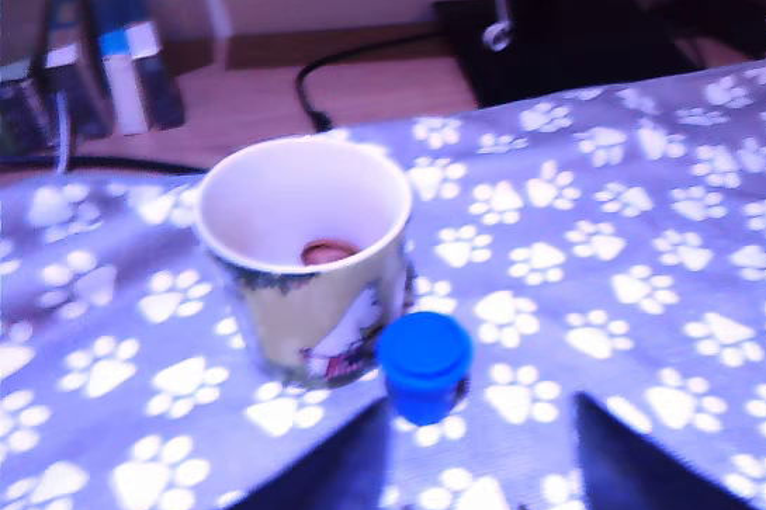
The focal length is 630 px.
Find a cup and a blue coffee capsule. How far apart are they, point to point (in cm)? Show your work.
Cup: at (288, 198), depth: about 28.6 cm
Blue coffee capsule: at (423, 349), depth: about 24.5 cm
Gap across the image: about 8.9 cm
Depth gap = 28.6 - 24.5 = 4.1 cm
Straight-line distance = sqrt(gap across the image^2 + depth gap^2) = sqrt(8.9^2 + 4.1^2) = 9.8 cm
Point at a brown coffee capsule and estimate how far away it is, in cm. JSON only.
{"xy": [323, 250], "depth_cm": 30.1}
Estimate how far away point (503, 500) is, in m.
0.24
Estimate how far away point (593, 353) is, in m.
0.30
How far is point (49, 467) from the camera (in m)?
0.25
